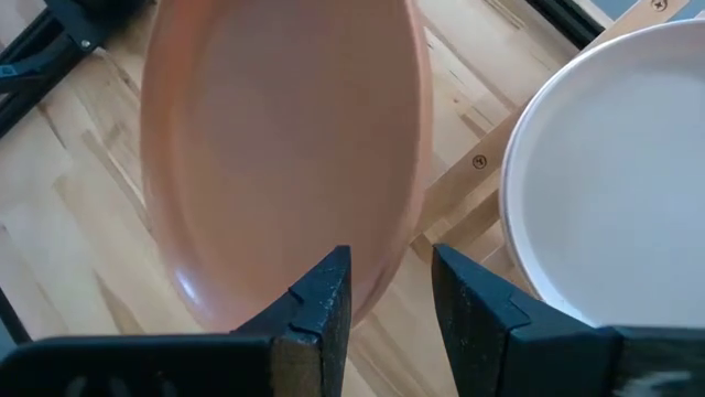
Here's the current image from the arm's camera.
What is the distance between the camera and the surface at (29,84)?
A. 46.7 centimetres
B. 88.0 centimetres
A
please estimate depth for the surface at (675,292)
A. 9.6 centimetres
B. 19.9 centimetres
B
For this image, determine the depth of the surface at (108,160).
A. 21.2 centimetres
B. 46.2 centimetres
B
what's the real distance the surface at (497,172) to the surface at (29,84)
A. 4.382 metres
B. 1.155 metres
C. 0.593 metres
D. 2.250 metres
C
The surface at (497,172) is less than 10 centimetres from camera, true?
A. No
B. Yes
A
